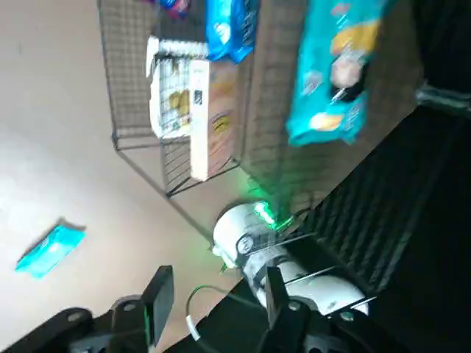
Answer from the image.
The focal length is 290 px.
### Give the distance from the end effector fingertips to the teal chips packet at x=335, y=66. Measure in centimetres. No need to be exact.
About 14 cm from the teal chips packet at x=335, y=66.

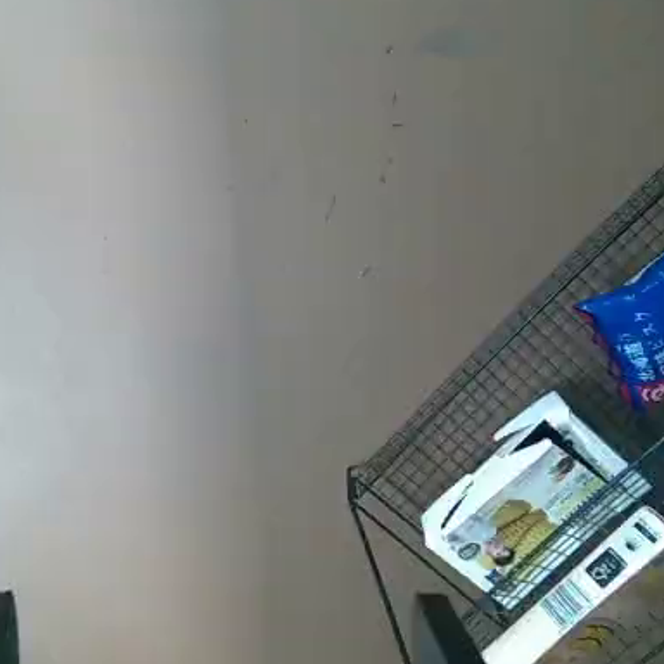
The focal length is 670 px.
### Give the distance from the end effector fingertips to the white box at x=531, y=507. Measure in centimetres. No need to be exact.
About 43 cm from the white box at x=531, y=507.

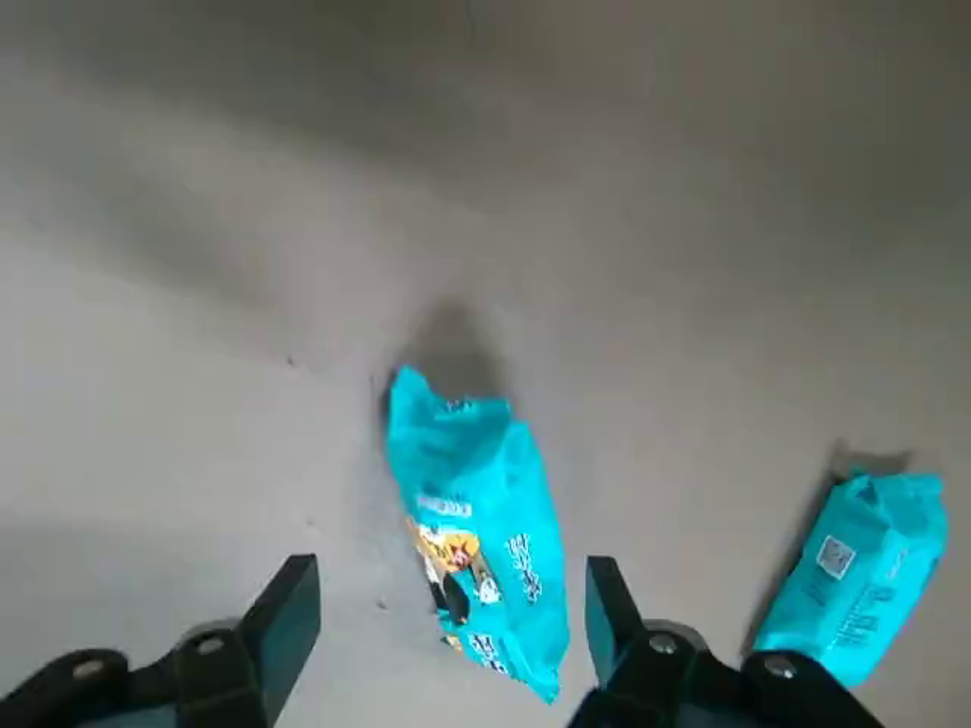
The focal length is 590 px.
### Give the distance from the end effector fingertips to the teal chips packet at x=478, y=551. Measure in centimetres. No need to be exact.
About 4 cm from the teal chips packet at x=478, y=551.

